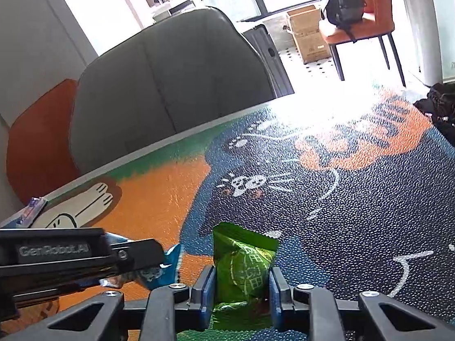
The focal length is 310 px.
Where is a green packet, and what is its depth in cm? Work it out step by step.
Position in the image: (243, 254)
Edge pixels: (246, 229), (246, 328)
Span in pixels = 328 - 229 = 99 px
True span ≈ 4.6 cm
Distance = focal length * true span / span in pixels = 310 * 4.6 / 99 = 14.4 cm
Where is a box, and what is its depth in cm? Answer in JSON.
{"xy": [304, 18], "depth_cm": 205.7}
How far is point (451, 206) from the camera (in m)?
0.191
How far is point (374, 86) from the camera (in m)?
0.344
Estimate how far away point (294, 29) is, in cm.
213.5
